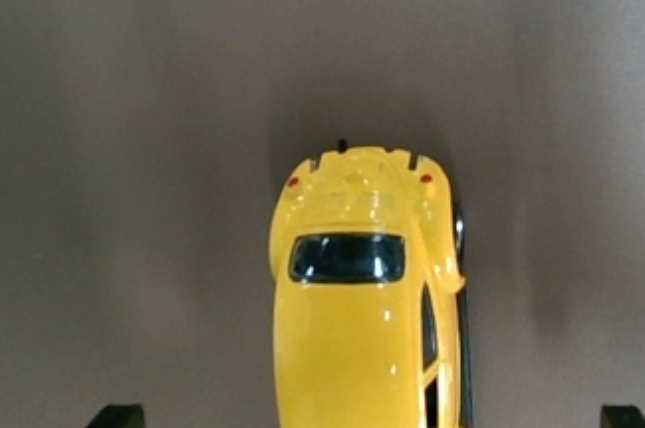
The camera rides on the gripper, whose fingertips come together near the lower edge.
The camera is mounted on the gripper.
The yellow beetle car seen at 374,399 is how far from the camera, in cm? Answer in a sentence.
It's 16.7 centimeters away.

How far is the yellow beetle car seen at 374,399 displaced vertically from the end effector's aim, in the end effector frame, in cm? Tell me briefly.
Target offset 0.3 centimeters up.

